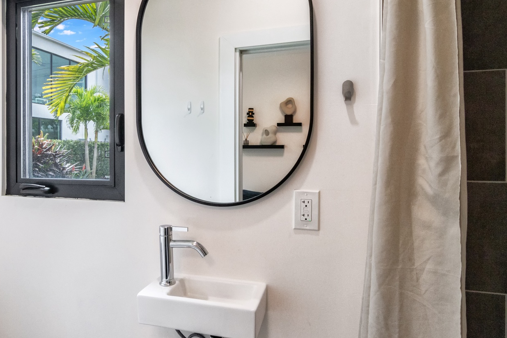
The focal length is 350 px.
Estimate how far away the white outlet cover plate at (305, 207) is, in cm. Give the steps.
Edges: (307, 190), (306, 229)
Actual size ≈ 12.1 cm
Apparent size = √((307 − 306)² + (229 − 190)²) = 39 px
Distance = focal length × actual size ÷ apparent size = 350 × 12.1 ÷ 39 = 108.6 cm
